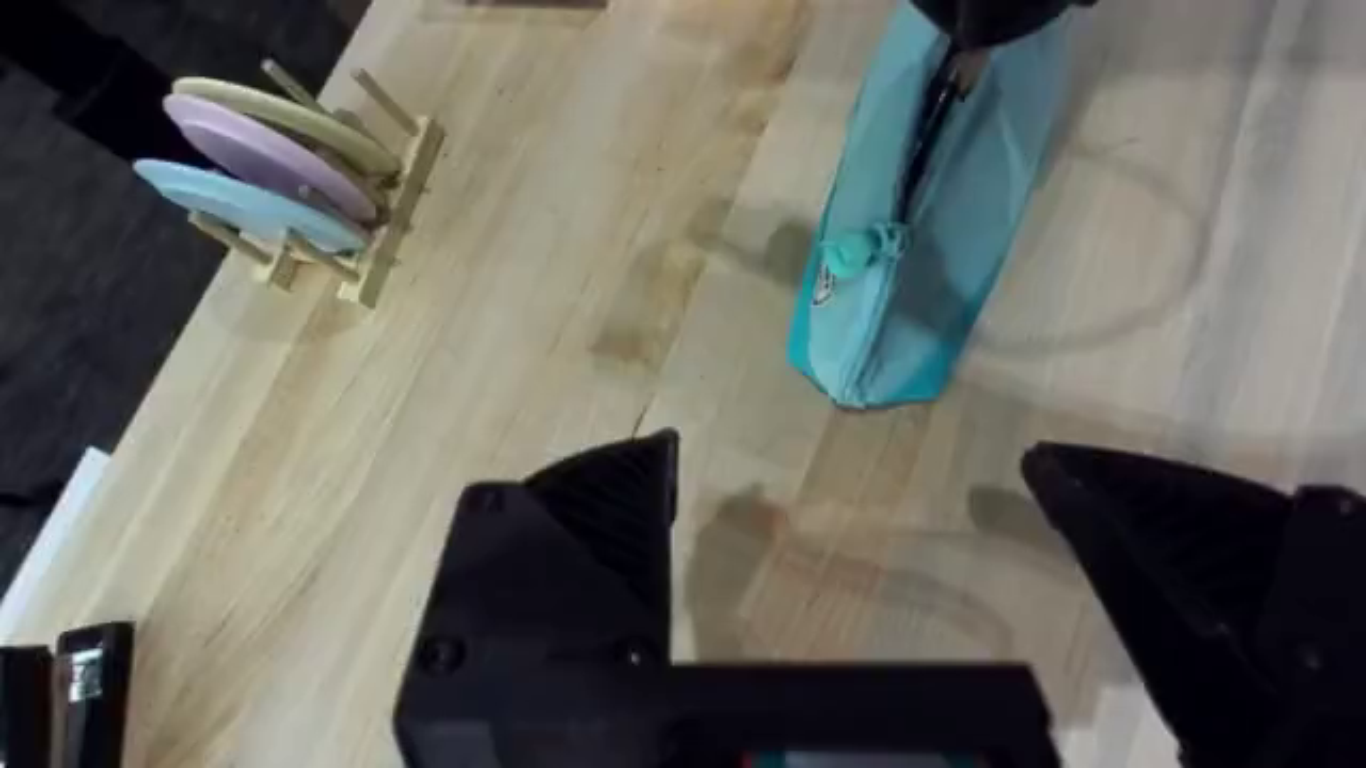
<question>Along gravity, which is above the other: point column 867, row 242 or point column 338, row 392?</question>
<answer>point column 867, row 242</answer>
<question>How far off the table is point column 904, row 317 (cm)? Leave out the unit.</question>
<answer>6.0</answer>
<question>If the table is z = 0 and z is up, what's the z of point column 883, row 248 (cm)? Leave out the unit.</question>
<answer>9.8</answer>
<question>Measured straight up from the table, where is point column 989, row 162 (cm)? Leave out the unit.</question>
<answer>6.6</answer>
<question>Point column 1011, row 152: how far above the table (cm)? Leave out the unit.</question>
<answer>5.6</answer>
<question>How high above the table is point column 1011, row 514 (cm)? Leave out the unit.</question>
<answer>0.0</answer>
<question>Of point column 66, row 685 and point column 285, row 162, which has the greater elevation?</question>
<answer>point column 285, row 162</answer>
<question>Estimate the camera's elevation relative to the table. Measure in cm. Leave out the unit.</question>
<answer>37.5</answer>
